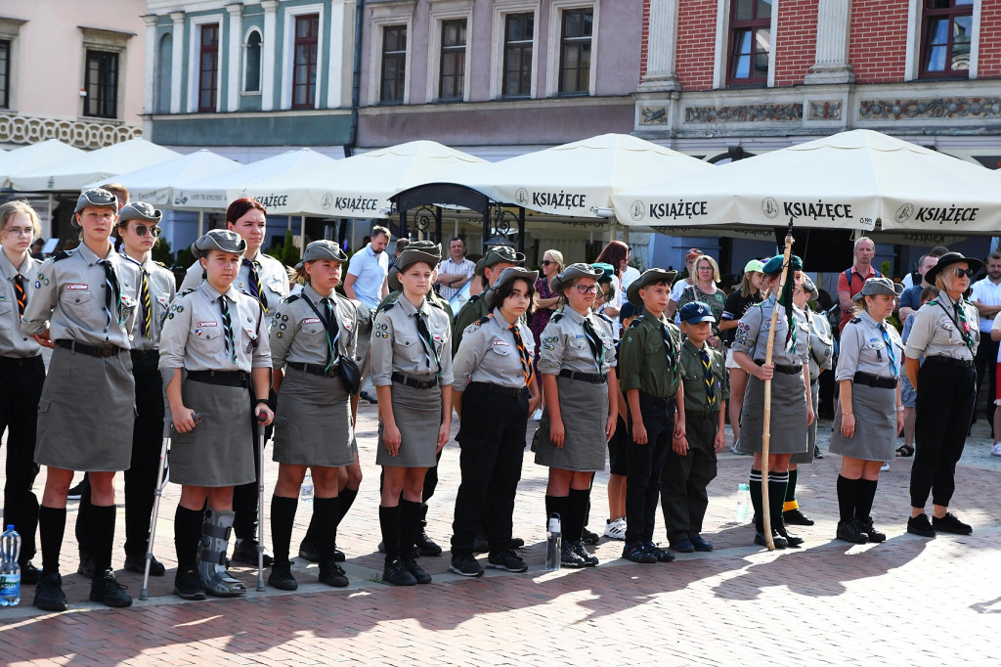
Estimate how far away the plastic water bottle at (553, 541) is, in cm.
808.6
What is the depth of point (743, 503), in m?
9.97
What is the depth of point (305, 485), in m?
7.66
